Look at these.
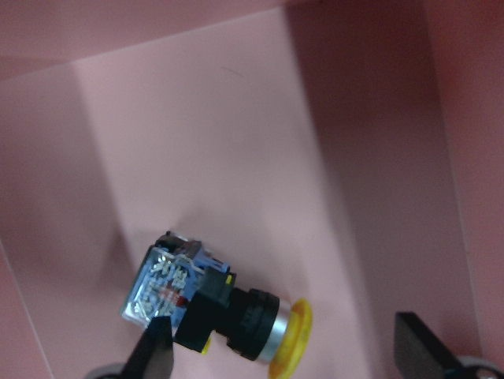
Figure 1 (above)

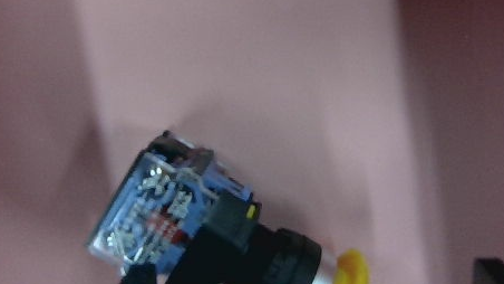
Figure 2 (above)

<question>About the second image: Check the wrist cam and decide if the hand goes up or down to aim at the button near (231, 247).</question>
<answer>Up</answer>
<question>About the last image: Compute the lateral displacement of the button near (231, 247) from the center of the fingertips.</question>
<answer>Left 0.023 m</answer>
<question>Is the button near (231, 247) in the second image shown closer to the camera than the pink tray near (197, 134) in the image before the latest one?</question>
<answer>Yep</answer>
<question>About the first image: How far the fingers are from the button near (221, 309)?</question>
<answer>0.028 m</answer>
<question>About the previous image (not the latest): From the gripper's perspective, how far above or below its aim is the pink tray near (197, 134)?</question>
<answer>Up 0.082 m</answer>
